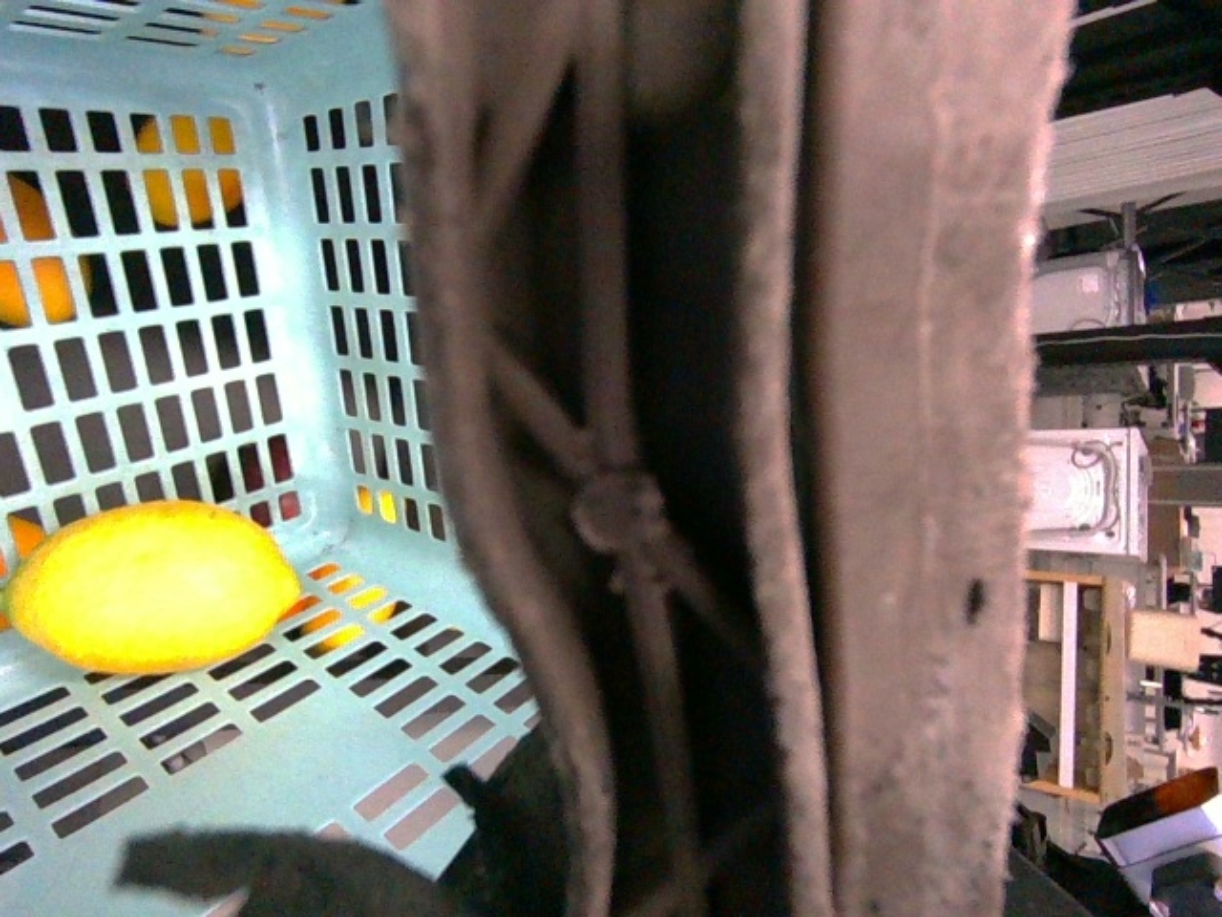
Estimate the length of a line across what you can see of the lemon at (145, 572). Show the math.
True span ~ 5.7 cm
Opposite edges: (133, 507), (163, 671)
Span in the image = sqrt((163 - 133)**2 + (671 - 507)**2) = 167 px
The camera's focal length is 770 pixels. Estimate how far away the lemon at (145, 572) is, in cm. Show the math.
Depth = focal length * true span / span in the image = 770 * 5.7 / 167 = 26.3 cm
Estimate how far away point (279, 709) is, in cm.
27.2
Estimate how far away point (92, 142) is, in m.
0.260
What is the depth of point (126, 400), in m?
0.284
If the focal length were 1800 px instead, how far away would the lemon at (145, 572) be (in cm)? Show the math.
Depth = focal length * true span / span in the image = 1800 * 5.7 / 167 = 61.4 cm
